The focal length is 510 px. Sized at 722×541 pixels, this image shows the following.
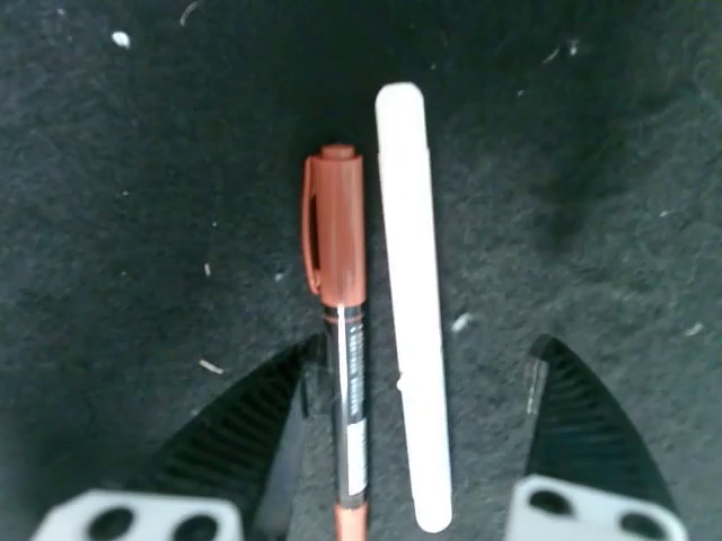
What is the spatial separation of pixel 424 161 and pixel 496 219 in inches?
1.08

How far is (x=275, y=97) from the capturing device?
125mm

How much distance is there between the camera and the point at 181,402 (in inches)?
6.28

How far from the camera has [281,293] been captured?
146mm

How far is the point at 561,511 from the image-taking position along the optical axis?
3.00 inches

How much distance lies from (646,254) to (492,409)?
0.07 meters

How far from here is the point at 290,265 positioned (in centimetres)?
14.3

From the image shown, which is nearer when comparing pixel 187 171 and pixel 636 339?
pixel 187 171

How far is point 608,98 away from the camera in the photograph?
0.13 m

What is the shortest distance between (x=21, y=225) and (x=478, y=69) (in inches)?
4.87

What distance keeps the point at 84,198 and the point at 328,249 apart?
0.210 feet

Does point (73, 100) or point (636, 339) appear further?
point (636, 339)

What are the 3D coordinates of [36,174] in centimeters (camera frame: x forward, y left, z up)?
(12.8, 8.4, 2.4)

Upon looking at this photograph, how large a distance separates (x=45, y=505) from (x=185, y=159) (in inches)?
5.24

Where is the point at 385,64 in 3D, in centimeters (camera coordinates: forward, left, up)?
(12.4, -0.3, 5.0)

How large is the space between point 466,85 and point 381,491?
0.14 meters

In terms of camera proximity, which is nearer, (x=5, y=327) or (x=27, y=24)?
(x=27, y=24)

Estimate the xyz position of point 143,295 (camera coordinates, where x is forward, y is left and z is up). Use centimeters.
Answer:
(14.4, 6.5, -0.7)

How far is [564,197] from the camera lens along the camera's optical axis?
14.1cm

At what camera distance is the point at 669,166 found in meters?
0.14

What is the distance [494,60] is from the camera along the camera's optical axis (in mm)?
125
